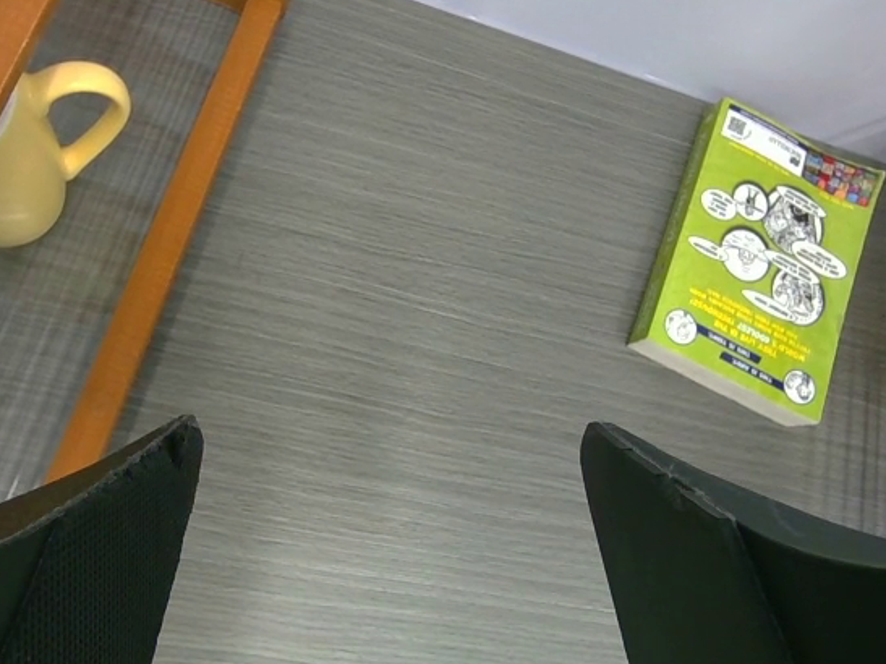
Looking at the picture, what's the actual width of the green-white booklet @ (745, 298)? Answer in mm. ~135 millimeters.
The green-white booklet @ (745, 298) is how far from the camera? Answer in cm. ~41.4 centimeters.
